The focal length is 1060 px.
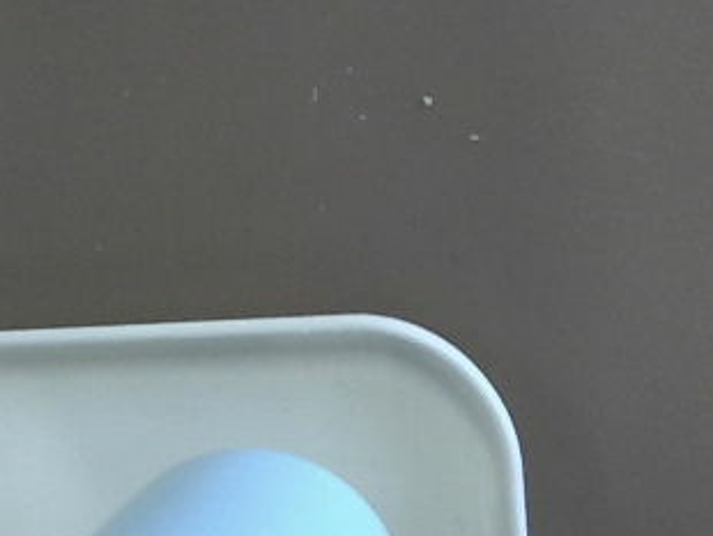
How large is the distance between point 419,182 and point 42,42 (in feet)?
0.301

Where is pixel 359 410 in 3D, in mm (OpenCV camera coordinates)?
(1, 32, 239)

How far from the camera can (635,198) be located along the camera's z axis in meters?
0.224

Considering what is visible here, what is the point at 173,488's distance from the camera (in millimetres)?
232

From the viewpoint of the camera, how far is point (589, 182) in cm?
22.5

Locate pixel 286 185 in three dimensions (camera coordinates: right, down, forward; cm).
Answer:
(-1.6, -1.8, 23.5)

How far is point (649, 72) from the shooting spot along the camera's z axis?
220 mm

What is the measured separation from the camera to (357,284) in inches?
9.30

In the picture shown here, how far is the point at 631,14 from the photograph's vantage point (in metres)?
0.219

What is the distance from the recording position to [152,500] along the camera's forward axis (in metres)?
0.232

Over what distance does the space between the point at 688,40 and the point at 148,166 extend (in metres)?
0.120

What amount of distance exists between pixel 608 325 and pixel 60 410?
127 millimetres

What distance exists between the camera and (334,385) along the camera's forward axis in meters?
0.239

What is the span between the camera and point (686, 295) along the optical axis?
226 mm

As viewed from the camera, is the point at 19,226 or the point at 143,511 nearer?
the point at 143,511

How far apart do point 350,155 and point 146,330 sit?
61mm

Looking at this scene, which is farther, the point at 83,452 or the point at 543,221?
the point at 83,452

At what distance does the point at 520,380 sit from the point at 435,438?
0.023m

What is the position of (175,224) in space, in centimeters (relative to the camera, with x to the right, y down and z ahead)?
(-4.1, -1.0, 24.0)

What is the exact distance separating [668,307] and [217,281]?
0.323 ft
